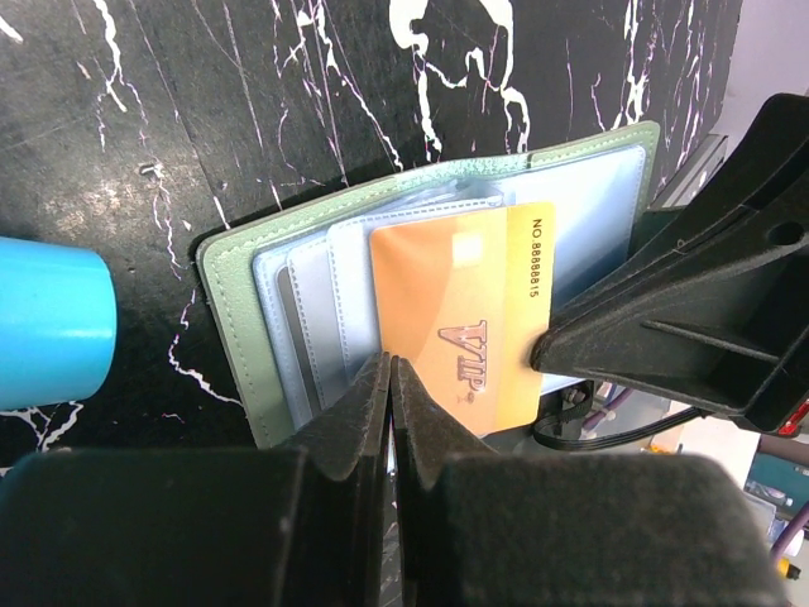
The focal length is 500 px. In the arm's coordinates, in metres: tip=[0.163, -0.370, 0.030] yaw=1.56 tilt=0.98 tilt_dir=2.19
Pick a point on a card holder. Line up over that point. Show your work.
Card holder: at (242, 282)
Where the gripper would land: (352, 353)
Error right in the picture ≈ -0.039 m
Error up in the picture ≈ 0.034 m
Picture right, in the arm's axes = (cos(yaw), sin(yaw)) = (cos(1.56), sin(1.56)) = (0.011, 1.000)
Picture up, in the arm's axes = (-sin(yaw), cos(yaw)) = (-1.000, 0.011)
Move = error right × picture right + error up × picture up = -0.039 × (0.011, 1.000) + 0.034 × (-1.000, 0.011) = (-0.034, -0.039) m
Target = tip + move = (0.163, -0.370) + (-0.034, -0.039) = (0.129, -0.409) m
Distance to move = √((-0.034)² + (-0.039)²) = 0.052 m
Lined up to begin with (within 0.02 m)? 0.052 ≥ 0.02, so no
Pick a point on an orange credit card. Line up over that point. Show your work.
Orange credit card: at (455, 305)
Where the gripper would land: (352, 353)
Error right in the picture ≈ 0.013 m
Error up in the picture ≈ 0.020 m
Picture right, in the arm's axes = (cos(yaw), sin(yaw)) = (cos(1.56), sin(1.56)) = (0.011, 1.000)
Picture up, in the arm's axes = (-sin(yaw), cos(yaw)) = (-1.000, 0.011)
Move = error right × picture right + error up × picture up = 0.013 × (0.011, 1.000) + 0.020 × (-1.000, 0.011) = (-0.020, 0.013) m
Target = tip + move = (0.163, -0.370) + (-0.020, 0.013) = (0.143, -0.357) m
Distance to move = √((-0.020)² + 0.013²) = 0.024 m
Lined up to begin with (within 0.02 m)? 0.024 ≥ 0.02, so no
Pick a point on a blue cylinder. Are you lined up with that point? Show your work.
Blue cylinder: at (51, 323)
Where the gripper would land: (352, 353)
Error right in the picture ≈ -0.083 m
Error up in the picture ≈ 0.043 m
Picture right, in the arm's axes = (cos(yaw), sin(yaw)) = (cos(1.56), sin(1.56)) = (0.011, 1.000)
Picture up, in the arm's axes = (-sin(yaw), cos(yaw)) = (-1.000, 0.011)
Move = error right × picture right + error up × picture up = -0.083 × (0.011, 1.000) + 0.043 × (-1.000, 0.011) = (-0.044, -0.083) m
Target = tip + move = (0.163, -0.370) + (-0.044, -0.083) = (0.119, -0.453) m
Distance to move = √((-0.044)² + (-0.083)²) = 0.094 m
Lined up (within 0.02 m)? 0.094 ≥ 0.02, so no
